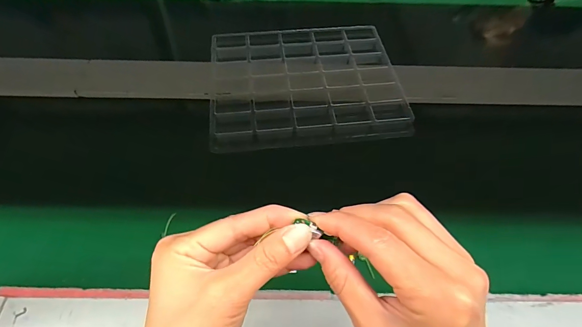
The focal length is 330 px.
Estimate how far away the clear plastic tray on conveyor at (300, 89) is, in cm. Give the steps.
Edge pixels: (209, 127), (413, 113)
True size: about 33.2 cm
Apparent size = sqrt((413 - 209)^2 + (127 - 113)^2) = 204 px
Distance = focal length * true size / apparent size = 330 * 33.2 / 204 = 53.7 cm
